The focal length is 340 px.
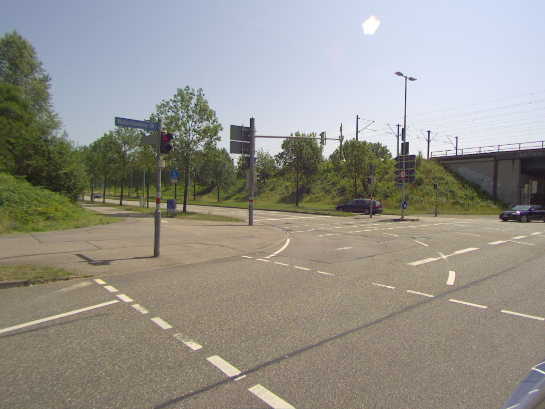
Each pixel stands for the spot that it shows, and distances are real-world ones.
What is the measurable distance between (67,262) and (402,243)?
1027 centimetres

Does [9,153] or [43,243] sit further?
[9,153]

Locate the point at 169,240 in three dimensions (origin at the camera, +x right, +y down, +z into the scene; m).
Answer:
(-3.53, 1.18, 11.56)

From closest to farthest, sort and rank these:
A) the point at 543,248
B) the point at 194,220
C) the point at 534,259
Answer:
the point at 534,259
the point at 543,248
the point at 194,220

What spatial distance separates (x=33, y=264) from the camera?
7.00m

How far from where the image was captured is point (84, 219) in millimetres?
17863

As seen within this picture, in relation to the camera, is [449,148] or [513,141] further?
[449,148]

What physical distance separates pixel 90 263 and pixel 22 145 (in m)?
27.3

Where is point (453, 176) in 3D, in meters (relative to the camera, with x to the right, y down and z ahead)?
(22.54, -3.40, 42.26)

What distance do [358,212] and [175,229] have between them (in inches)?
729

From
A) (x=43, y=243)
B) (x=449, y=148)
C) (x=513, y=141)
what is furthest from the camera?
(x=449, y=148)

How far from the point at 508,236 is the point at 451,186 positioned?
1114 inches

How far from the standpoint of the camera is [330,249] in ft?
34.5

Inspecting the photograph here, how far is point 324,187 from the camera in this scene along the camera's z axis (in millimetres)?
56284

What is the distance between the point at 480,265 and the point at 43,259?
33.6ft

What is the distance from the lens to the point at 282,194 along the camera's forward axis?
204 feet

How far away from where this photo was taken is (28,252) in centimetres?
835

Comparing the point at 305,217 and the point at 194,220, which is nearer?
the point at 194,220

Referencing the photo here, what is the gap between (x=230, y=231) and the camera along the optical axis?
603 inches

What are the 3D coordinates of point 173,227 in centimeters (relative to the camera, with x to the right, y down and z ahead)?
(-464, 103, 1589)

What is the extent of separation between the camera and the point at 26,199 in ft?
55.6

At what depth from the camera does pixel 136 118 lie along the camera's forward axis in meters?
8.41

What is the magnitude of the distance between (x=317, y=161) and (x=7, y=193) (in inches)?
1413
